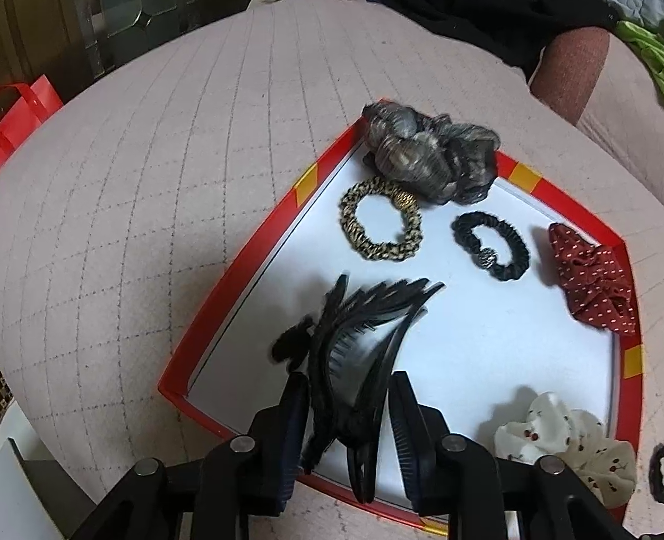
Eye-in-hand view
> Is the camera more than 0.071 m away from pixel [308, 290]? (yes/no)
Yes
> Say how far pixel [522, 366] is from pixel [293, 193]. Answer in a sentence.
A string stretched from pixel [522, 366] to pixel [293, 193] would measure 0.167 m.
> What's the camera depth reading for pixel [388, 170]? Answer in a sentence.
Measured from the camera, pixel [388, 170] is 0.187 m away.
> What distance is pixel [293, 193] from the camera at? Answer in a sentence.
The depth at pixel [293, 193] is 0.178 m.
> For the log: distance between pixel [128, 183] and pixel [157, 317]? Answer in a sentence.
Pixel [128, 183] and pixel [157, 317] are 0.122 m apart.
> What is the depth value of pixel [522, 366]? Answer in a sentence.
From the viewpoint of this photo, pixel [522, 366] is 0.163 m away.
